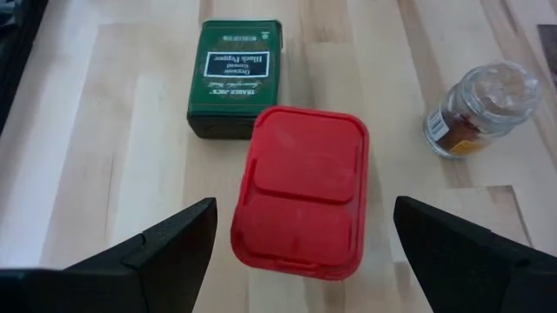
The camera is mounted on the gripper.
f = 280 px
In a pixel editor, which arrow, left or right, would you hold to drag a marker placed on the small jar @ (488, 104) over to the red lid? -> Left
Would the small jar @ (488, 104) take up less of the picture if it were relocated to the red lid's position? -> No
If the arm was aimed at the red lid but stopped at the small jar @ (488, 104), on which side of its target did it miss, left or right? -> Right
